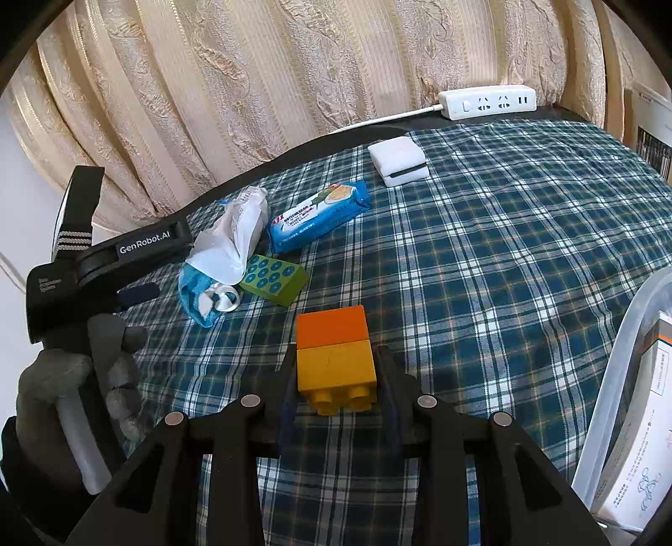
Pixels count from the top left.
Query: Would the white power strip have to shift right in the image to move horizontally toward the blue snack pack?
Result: no
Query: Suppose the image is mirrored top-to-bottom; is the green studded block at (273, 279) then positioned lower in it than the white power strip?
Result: no
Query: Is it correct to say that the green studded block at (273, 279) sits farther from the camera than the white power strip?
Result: no
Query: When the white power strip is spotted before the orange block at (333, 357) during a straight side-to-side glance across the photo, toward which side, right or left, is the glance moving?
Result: left
